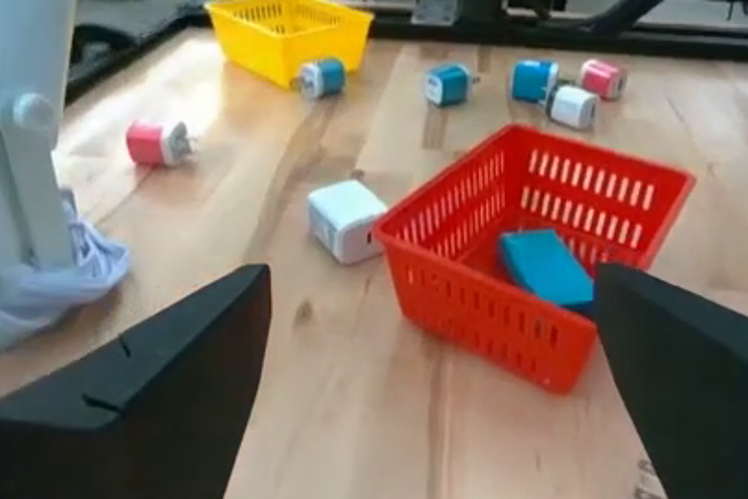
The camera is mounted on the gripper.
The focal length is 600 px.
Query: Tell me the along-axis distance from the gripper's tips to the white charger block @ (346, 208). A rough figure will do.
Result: About 224 mm
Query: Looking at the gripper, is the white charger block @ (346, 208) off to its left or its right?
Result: Left
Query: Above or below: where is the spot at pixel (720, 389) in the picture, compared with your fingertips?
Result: Below
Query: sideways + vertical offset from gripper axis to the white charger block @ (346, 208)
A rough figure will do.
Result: 32 mm left, 79 mm down
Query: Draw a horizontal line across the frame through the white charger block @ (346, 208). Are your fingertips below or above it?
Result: Below
